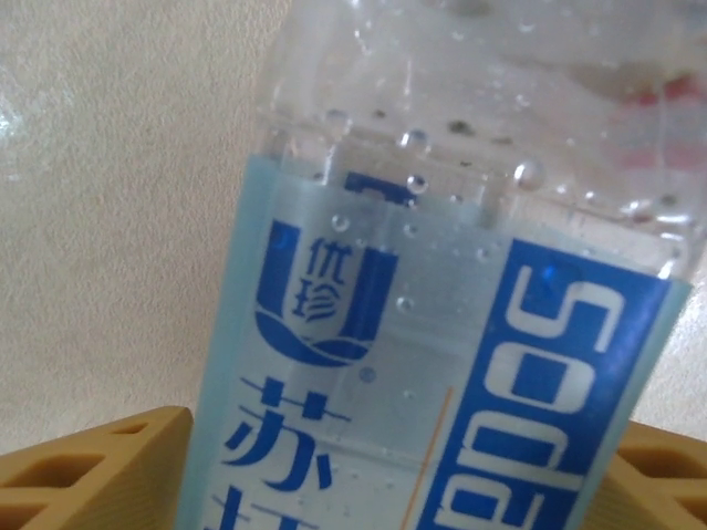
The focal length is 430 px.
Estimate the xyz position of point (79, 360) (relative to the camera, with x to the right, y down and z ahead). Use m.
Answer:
(-0.067, 0.023, 0.104)

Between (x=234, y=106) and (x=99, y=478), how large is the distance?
0.071 meters

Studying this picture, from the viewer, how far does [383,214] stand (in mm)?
45

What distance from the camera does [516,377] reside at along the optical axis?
0.153ft

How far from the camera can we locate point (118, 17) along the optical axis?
8.5 cm

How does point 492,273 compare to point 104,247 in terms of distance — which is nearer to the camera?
point 492,273

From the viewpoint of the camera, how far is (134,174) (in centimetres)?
9.3

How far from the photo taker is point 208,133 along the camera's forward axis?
91 mm

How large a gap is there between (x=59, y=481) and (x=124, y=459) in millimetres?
15

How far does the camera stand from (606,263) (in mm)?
43

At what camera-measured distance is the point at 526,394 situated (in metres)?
0.047

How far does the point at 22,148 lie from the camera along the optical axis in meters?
0.091

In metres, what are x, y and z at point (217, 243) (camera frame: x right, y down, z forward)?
(-0.031, -0.005, 0.097)

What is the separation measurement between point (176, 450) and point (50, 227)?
5.7 cm

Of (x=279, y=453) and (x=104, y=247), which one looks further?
(x=104, y=247)

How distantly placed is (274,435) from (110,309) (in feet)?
0.222

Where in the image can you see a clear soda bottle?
(443,333)

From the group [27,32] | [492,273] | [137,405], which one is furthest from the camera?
[137,405]
